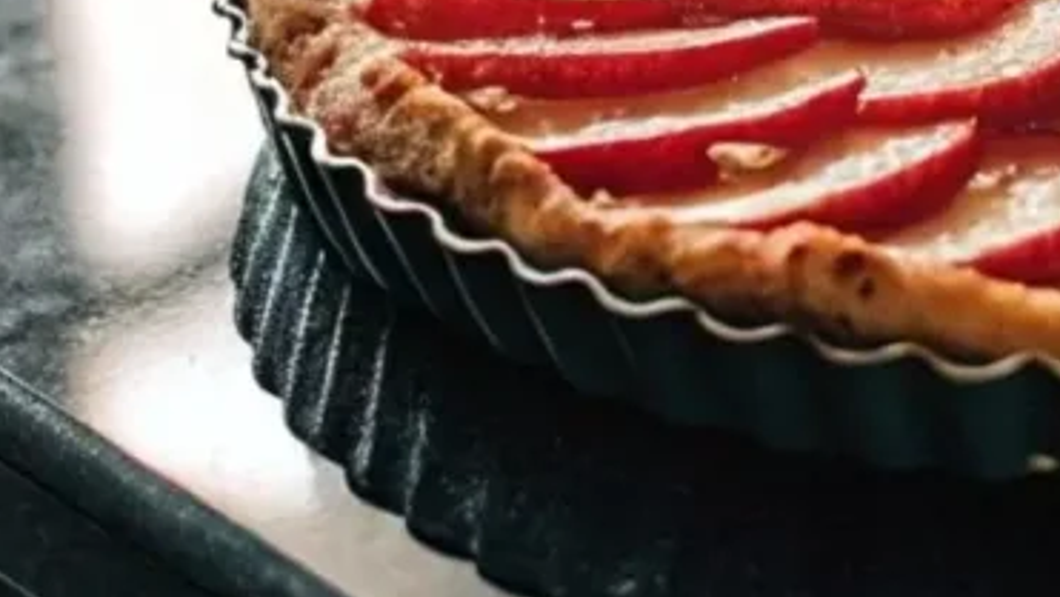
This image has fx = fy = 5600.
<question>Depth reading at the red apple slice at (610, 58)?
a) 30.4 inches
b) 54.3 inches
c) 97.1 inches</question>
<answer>a)</answer>
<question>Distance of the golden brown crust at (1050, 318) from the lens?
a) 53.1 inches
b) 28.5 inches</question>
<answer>b)</answer>
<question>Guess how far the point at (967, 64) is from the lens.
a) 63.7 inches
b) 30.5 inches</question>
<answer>b)</answer>
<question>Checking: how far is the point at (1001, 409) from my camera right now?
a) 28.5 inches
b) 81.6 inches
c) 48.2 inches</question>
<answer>a)</answer>
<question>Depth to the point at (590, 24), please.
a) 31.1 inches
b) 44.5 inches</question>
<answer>a)</answer>
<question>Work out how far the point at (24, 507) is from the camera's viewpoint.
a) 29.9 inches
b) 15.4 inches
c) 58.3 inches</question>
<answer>a)</answer>
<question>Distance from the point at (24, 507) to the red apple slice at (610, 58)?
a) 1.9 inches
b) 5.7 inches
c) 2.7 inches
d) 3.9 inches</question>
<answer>d)</answer>
